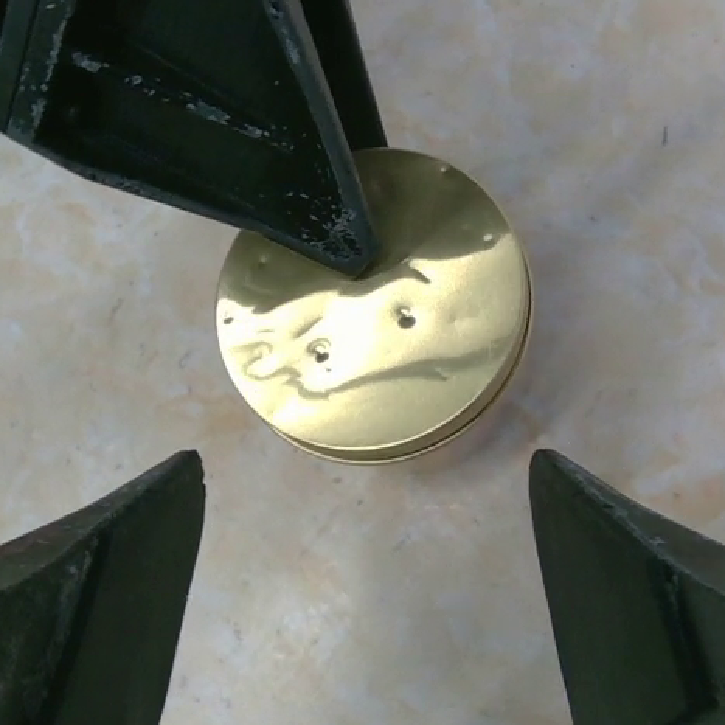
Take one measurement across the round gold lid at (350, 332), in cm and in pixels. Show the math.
Physical size ≈ 7.9 cm
Opposite edges: (249, 403), (508, 223)
Size in the image = √((508 − 249)² + (403 − 223)²) = 315 px
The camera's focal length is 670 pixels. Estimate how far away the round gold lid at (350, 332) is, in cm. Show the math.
Distance from the camera = focal length × physical size / size in the image = 670 × 7.9 / 315 = 16.8 cm
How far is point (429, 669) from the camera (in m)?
0.208
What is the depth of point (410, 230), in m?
0.171
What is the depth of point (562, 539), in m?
0.124
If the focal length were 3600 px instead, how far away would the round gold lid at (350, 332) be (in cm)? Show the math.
Distance from the camera = focal length × physical size / size in the image = 3600 × 7.9 / 315 = 90.3 cm
